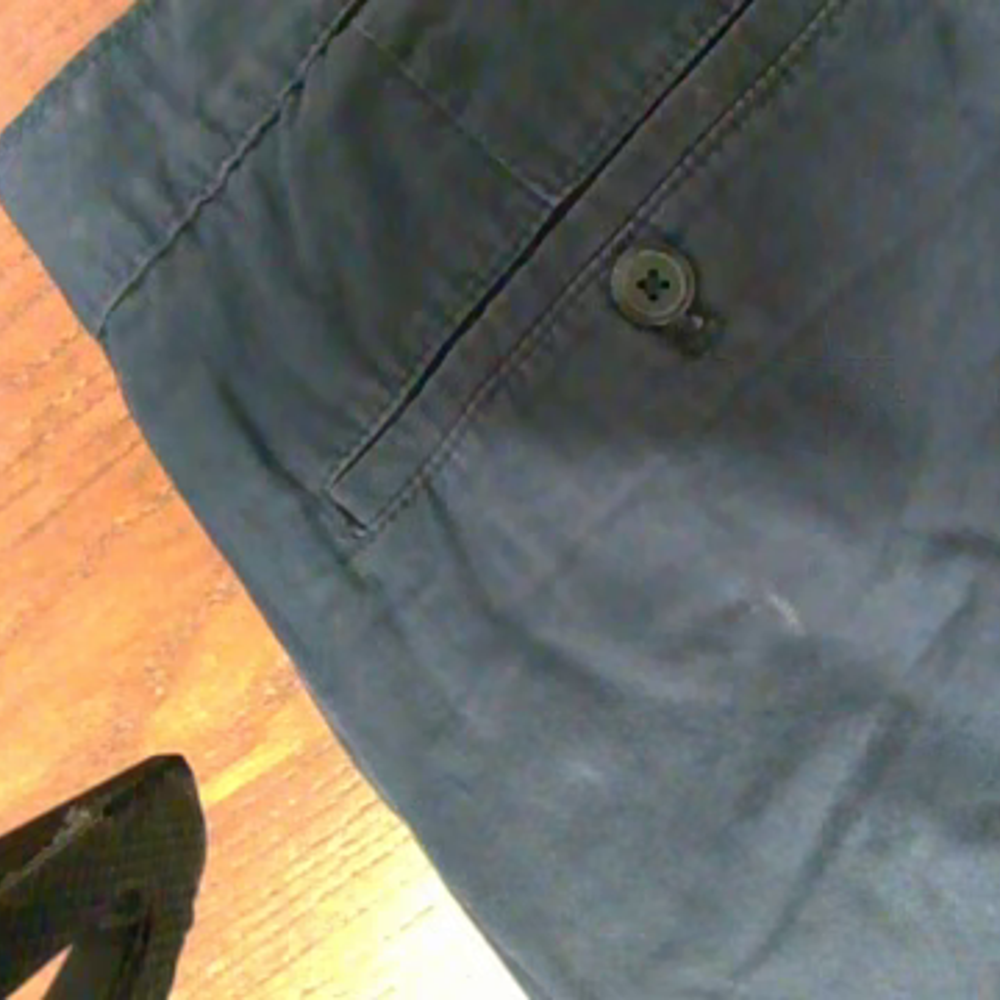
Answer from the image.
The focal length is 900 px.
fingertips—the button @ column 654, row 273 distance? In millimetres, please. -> 103 millimetres, roughly.
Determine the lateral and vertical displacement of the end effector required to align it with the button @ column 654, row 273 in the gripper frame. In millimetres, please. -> It's 3 millimetres right and 40 millimetres up in the gripper's frame.
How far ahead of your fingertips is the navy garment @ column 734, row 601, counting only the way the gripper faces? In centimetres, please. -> 7.2 centimetres in the pointing direction.
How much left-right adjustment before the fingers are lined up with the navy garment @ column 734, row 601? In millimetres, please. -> 18 millimetres right, roughly.
